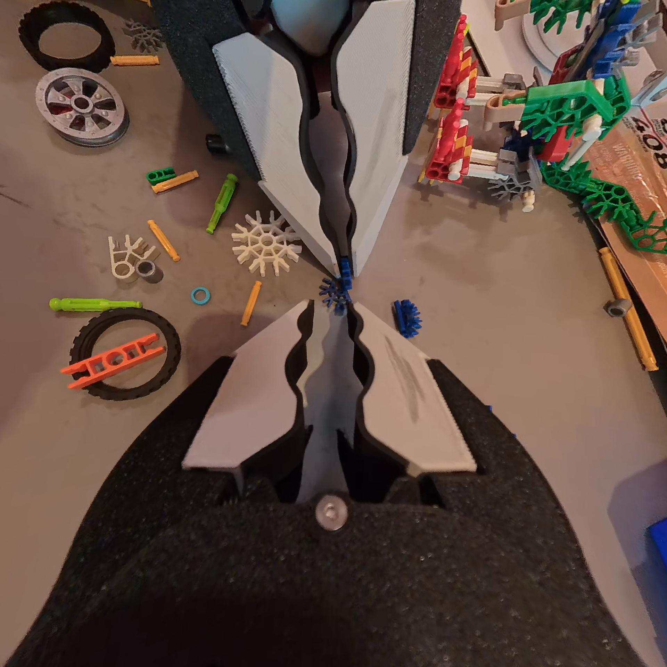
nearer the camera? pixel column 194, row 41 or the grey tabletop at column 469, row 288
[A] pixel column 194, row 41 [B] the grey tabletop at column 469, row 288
A
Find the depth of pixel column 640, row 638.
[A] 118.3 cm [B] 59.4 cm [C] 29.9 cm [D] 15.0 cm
D
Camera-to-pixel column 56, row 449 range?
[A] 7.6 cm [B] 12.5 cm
B
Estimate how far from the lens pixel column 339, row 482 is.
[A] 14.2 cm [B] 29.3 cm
A
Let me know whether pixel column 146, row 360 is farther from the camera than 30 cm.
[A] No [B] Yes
A
